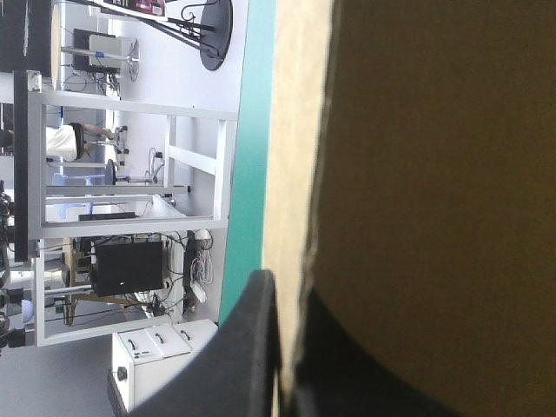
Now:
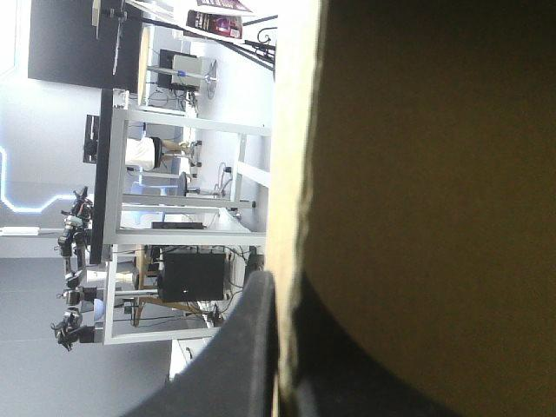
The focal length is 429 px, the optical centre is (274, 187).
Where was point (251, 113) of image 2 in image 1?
[179, 95]
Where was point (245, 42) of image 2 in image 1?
[168, 19]
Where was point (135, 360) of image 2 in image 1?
[73, 358]
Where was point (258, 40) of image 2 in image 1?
[182, 18]
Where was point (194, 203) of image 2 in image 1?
[124, 192]
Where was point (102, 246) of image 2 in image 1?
[27, 242]
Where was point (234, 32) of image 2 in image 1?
[156, 9]
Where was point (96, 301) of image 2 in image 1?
[24, 302]
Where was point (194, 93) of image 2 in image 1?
[115, 75]
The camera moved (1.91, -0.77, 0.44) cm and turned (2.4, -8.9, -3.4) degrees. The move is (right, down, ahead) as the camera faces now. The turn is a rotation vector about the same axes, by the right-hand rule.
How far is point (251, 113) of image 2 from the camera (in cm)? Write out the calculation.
In image 1: (179, 95)
Lens distortion: small
Corrected for the turn = (179, 95) rotated by (-2.4, 8.9, 3.4) degrees = (252, 112)
Shift in x = 252 − 251 = 1 px, too small to triangulate
Depth ≈ 355.8 cm
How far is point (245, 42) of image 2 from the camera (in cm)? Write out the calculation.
In image 1: (168, 19)
Lens distortion: small
Corrected for the turn = (168, 19) rotated by (-2.4, 8.9, 3.4) degrees = (247, 39)
Shift in y = 39 − 42 = -3 px, too small to triangulate
Depth ≈ 266.3 cm
